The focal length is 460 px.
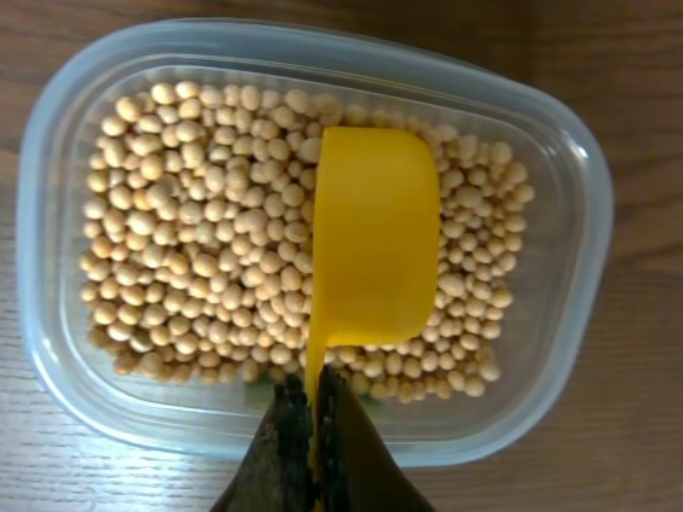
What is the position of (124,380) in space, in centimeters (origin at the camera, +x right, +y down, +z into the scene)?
(-6.5, 3.7, 13.2)

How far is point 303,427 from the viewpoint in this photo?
0.234 feet

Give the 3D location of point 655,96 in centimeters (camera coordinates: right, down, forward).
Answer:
(13.7, -7.0, 21.4)

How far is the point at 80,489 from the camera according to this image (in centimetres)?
20.4

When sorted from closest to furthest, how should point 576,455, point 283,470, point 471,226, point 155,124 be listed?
point 283,470, point 155,124, point 471,226, point 576,455

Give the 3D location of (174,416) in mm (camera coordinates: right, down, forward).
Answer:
(-50, 47, 133)

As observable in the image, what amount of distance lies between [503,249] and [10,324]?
0.642 feet

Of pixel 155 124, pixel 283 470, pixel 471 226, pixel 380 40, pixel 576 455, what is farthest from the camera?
pixel 576 455

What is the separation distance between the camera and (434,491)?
24.1 centimetres

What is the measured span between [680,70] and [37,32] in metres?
0.265

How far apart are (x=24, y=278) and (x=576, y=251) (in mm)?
156

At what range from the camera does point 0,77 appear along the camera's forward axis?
16.0 centimetres

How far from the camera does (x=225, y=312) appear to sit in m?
0.140

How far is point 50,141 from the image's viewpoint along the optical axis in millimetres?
111

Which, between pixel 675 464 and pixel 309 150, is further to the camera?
pixel 675 464

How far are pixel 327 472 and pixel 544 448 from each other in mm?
226

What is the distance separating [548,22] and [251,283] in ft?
0.540

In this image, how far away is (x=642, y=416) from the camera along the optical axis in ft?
0.838

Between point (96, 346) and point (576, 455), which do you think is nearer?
point (96, 346)

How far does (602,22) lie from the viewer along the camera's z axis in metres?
0.201

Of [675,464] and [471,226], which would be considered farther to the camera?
[675,464]

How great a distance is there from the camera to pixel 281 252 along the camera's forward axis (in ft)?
0.450

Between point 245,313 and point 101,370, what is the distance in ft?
0.148
